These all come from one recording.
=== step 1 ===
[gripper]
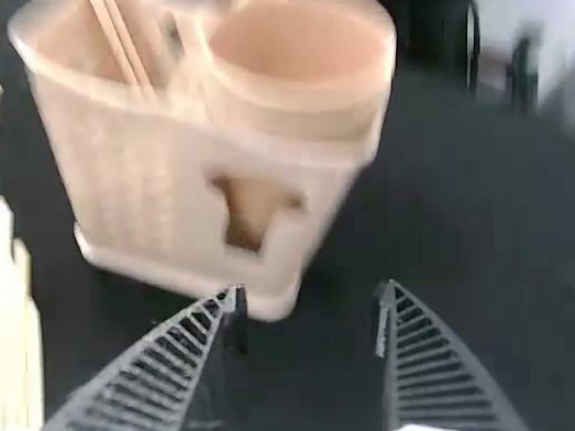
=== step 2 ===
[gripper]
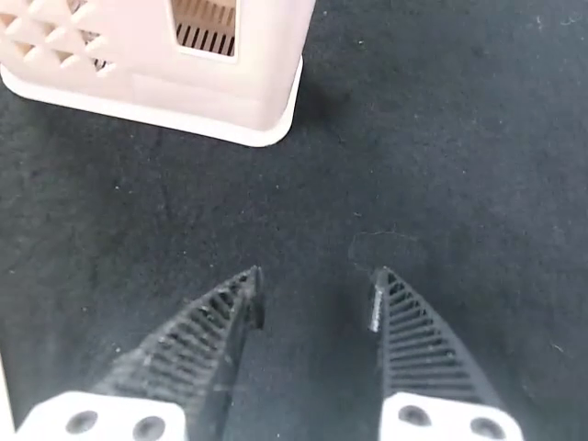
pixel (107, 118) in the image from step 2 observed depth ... 20 cm.
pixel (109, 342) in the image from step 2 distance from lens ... 17 cm.
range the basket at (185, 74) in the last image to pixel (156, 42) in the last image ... 2 cm.
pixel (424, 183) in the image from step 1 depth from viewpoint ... 38 cm.
